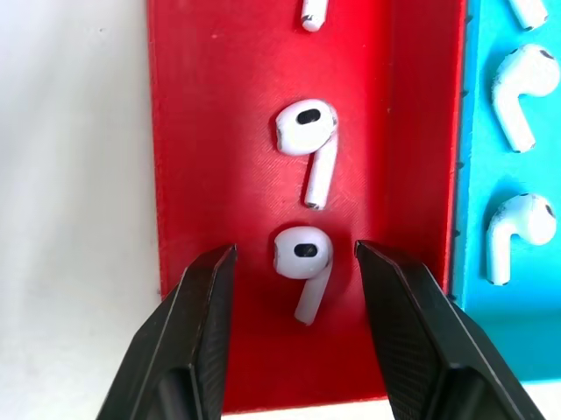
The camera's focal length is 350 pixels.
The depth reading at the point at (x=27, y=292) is 0.102m.
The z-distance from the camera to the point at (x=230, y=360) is 0.086m.
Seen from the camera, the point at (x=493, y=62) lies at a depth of 0.112m.
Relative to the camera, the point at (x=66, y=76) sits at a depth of 0.098m.
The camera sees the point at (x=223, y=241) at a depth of 0.105m.
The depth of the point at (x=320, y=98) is 0.104m.
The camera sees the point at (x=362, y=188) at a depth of 0.110m.
